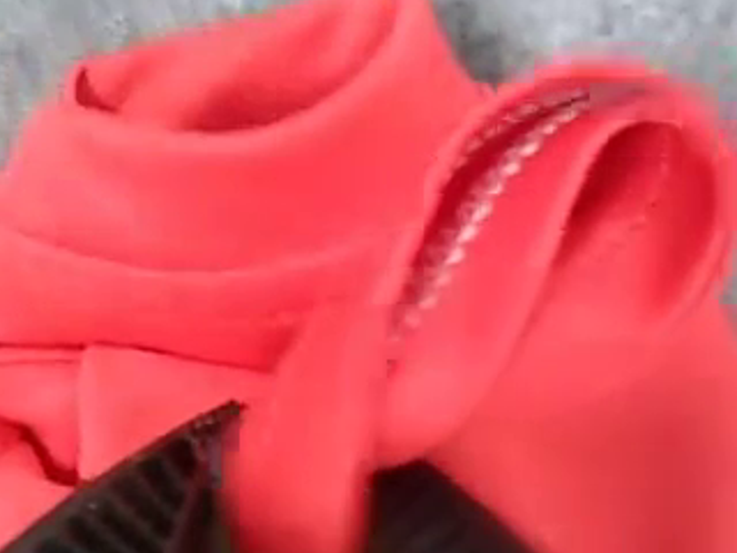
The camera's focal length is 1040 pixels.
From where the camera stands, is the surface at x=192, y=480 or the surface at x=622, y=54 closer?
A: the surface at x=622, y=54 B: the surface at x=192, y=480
B: the surface at x=192, y=480

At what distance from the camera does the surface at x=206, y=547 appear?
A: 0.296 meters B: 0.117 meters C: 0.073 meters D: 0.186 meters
B: 0.117 meters

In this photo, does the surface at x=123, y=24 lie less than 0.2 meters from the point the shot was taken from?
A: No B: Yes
B: Yes

